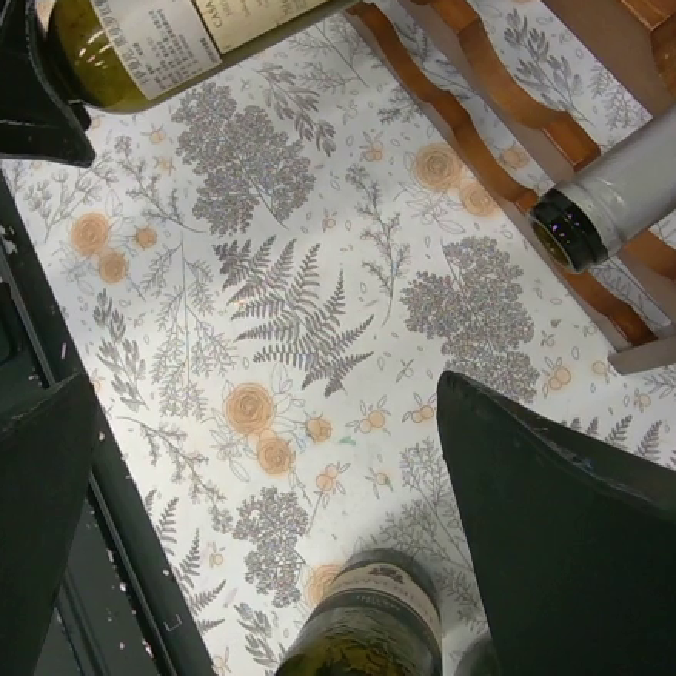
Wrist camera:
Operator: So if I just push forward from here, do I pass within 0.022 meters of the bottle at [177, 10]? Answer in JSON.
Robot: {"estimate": false}
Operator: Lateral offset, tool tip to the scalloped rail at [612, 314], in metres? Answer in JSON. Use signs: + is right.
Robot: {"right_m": 0.22}
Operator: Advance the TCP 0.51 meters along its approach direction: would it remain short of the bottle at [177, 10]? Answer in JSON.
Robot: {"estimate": false}
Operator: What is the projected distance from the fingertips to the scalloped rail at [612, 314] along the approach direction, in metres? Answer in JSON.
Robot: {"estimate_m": 0.16}
